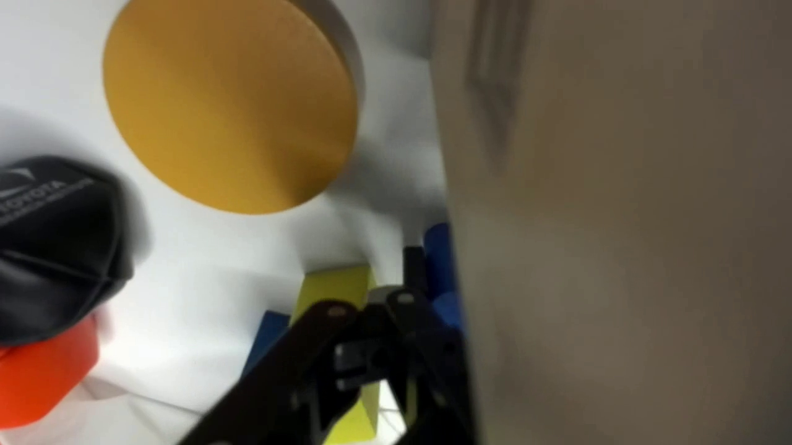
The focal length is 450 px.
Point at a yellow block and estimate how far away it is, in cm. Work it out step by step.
Position in the image: (229, 82)
Edges: (109, 106), (357, 106)
Apparent size = 357 - 109 = 248 px
Physical size ~ 6.8 cm
Distance from the camera = focal length * physical size / apparent size = 450 * 6.8 / 248 = 12.3 cm
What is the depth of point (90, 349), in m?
0.184
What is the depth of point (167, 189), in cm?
16.4
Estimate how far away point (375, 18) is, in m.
0.131
